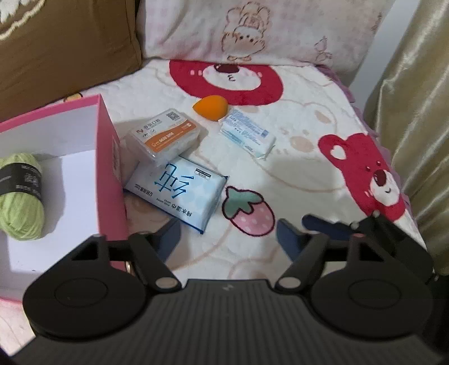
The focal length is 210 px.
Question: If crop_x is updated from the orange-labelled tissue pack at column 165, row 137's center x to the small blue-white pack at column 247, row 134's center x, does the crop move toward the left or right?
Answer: right

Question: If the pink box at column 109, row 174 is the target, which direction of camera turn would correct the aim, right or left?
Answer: left

